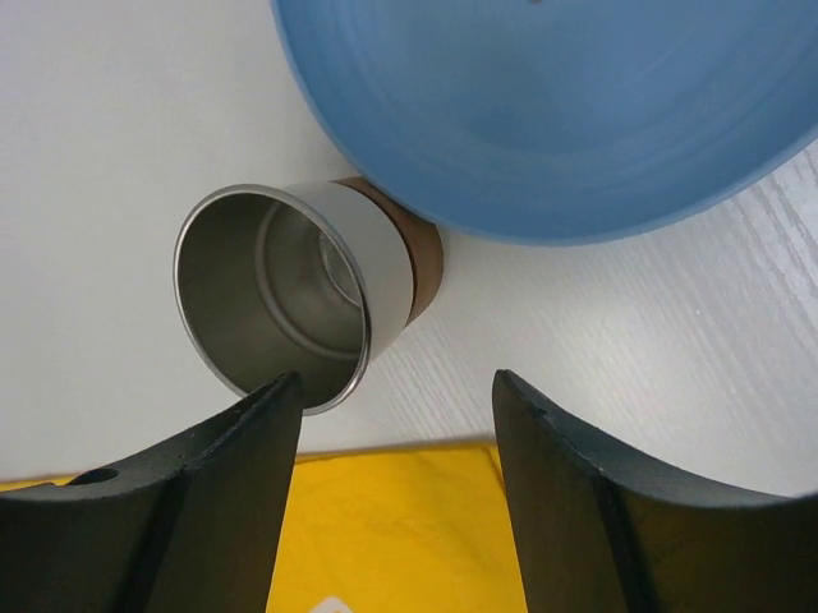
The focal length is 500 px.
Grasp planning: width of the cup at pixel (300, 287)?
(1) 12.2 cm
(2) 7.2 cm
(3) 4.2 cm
2
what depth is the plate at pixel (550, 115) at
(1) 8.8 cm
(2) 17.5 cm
2
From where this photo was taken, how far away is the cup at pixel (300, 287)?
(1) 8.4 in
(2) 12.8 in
1
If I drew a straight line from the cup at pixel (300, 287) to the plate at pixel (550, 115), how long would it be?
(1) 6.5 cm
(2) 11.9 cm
2
